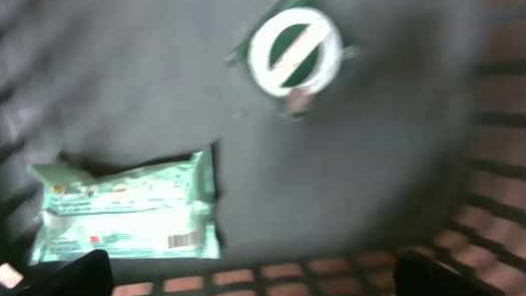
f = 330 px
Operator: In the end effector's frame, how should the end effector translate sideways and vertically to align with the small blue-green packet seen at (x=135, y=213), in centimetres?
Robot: 7.8 left and 6.2 down
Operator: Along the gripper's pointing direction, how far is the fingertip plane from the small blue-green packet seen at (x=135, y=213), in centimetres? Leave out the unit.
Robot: 11.1
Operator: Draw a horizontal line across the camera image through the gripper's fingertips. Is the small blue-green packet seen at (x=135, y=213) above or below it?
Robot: above
